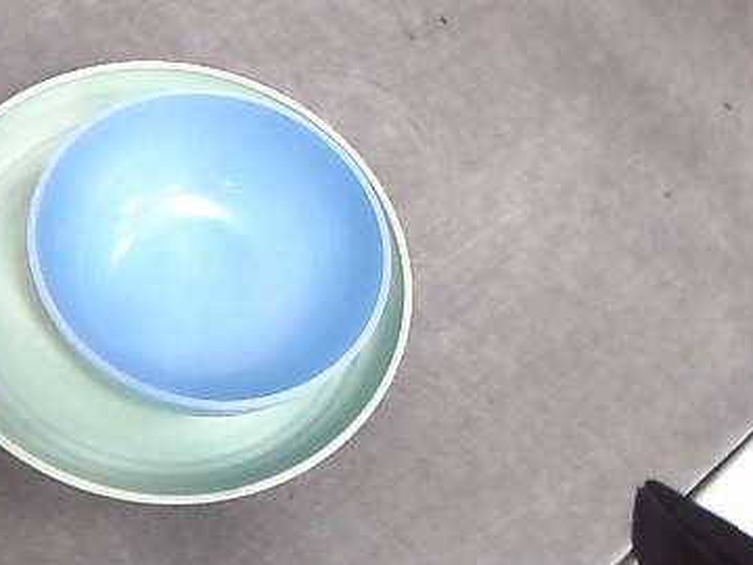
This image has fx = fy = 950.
Operator: Suppose a robot must pull the green plate at (116, 442), not push it, so it lines up with the image centre. Which side of the green plate at (116, 442) should the gripper hold, left or right?
(A) right
(B) left
Robot: (A) right
Operator: If this photo were cropped to just its right half, would most of the blue bowl at (214, 252) survive the crop?
(A) yes
(B) no
Robot: (B) no
Operator: Where would you grab the green plate at (116, 442), its left or right side, to pull it in toward the middle of the image?
(A) left
(B) right
Robot: (B) right
